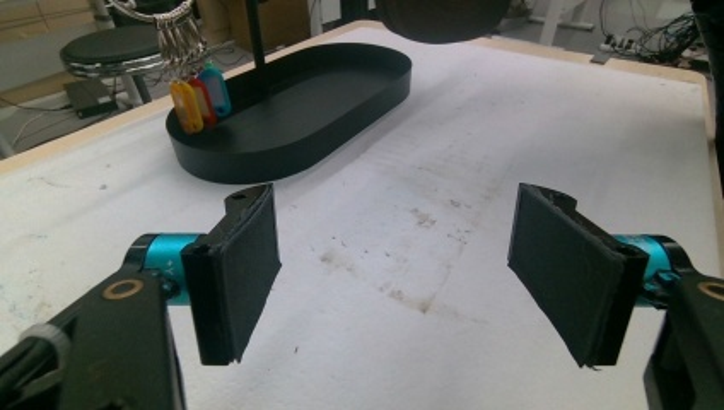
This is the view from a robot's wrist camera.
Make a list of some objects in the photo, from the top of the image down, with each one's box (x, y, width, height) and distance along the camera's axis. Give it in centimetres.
1. black round stool: [60, 26, 104, 76], 95.8 cm
2. black oval tray: [166, 43, 246, 141], 39.2 cm
3. colorful key tag: [198, 62, 33, 54], 33.9 cm
4. cardboard box: [0, 72, 75, 32], 194.7 cm
5. colorful key tag: [188, 79, 29, 49], 34.5 cm
6. colorful key tag: [171, 80, 32, 53], 32.2 cm

